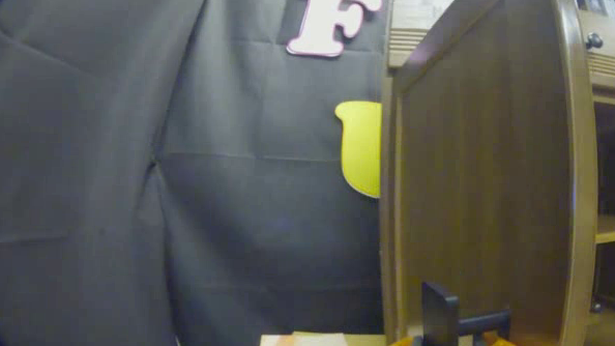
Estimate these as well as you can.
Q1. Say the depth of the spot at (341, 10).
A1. 0.981 metres or so.

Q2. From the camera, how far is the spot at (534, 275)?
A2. The depth is 0.100 metres.

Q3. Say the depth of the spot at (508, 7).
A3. Its depth is about 0.121 metres.

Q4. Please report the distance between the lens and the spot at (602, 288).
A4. Looks like 0.563 metres.

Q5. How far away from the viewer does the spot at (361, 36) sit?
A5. Depth: 0.968 metres.

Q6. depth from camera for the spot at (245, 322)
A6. About 0.858 metres.

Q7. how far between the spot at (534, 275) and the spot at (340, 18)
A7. ~1.066 metres

